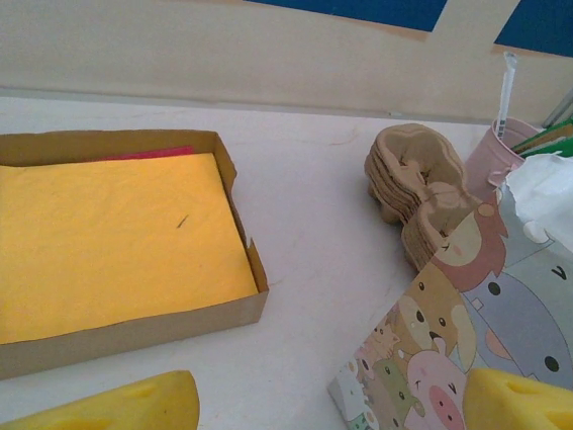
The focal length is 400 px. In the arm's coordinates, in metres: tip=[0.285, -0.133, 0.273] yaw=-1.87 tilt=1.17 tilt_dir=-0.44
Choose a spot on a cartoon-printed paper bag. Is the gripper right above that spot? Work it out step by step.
Cartoon-printed paper bag: pixel (503, 298)
Spot straight below the gripper: below the image
Gap right in the image ≈ 0.086 m
Gap up in the image ≈ 0.056 m
Image right, in the arm's axes = (cos(yaw), sin(yaw)) = (cos(-1.87), sin(-1.87)) = (-0.295, -0.956)
Image up, in the arm's axes = (-sin(yaw), cos(yaw)) = (0.956, -0.295)
Move = gap right × image right + gap up × image up = 0.086 × (-0.295, -0.956) + 0.056 × (0.956, -0.295) = (0.028, -0.099) m
New position = tip + move = (0.285, -0.133) + (0.028, -0.099) = (0.313, -0.232) m
Length of the move = √(0.028² + (-0.099)²) = 0.103 m
Lined up (within 0.02 m)? 0.103 ≥ 0.02, so no
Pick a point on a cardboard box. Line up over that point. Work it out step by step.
Cardboard box: pixel (59, 147)
Spot straight below the gripper: below the image
Gap right in the image ≈ -0.205 m
Gap up in the image ≈ 0.279 m
Image right, in the arm's axes = (cos(yaw), sin(yaw)) = (cos(-1.87), sin(-1.87)) = (-0.295, -0.956)
Image up, in the arm's axes = (-sin(yaw), cos(yaw)) = (0.956, -0.295)
Move = gap right × image right + gap up × image up = -0.205 × (-0.295, -0.956) + 0.279 × (0.956, -0.295) = (0.327, 0.114) m
New position = tip + move = (0.285, -0.133) + (0.327, 0.114) = (0.612, -0.019) m
Length of the move = √(0.327² + 0.114²) = 0.346 m
Already lined up (within 0.02 m)? 0.346 ≥ 0.02, so no
